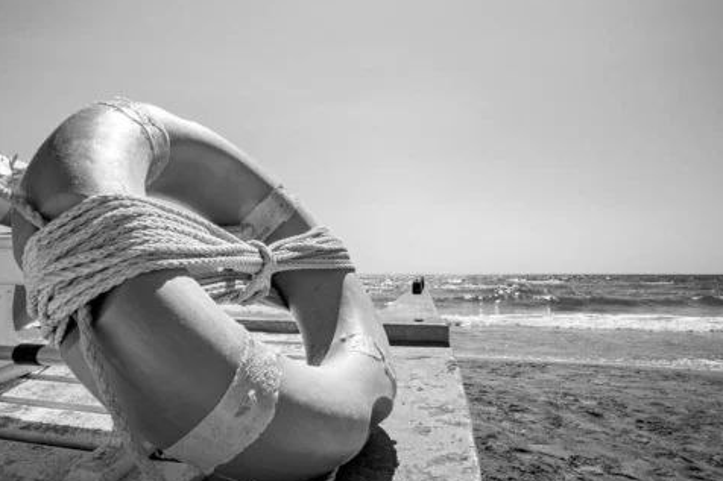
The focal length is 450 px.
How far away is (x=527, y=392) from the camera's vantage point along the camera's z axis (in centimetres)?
525

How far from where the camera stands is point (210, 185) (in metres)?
1.69

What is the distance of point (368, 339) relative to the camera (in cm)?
160

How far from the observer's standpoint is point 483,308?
19.5 meters

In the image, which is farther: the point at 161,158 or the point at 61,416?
the point at 61,416

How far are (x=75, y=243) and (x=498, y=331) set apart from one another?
11966 mm

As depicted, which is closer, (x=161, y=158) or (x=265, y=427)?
(x=265, y=427)

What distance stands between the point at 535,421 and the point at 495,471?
4.25ft

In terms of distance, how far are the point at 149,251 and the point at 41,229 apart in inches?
11.2

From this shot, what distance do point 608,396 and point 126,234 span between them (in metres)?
5.47

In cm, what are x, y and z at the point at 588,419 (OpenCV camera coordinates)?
(202, 161, 420)

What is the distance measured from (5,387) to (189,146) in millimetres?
1618

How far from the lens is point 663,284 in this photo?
40188 mm

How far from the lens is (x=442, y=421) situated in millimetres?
1877

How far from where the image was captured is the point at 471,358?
723cm

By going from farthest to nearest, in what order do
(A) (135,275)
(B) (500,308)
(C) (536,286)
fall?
1. (C) (536,286)
2. (B) (500,308)
3. (A) (135,275)

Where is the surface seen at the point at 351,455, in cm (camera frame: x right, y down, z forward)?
(-3, 61, 126)

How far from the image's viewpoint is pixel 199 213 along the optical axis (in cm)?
176

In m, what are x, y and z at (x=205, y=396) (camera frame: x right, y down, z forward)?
(-0.33, 0.33, 0.92)

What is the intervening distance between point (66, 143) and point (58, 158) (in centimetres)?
6

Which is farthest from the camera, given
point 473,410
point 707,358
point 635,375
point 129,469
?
point 707,358

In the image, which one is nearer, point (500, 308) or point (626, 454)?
point (626, 454)

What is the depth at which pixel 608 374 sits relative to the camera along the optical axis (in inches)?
248
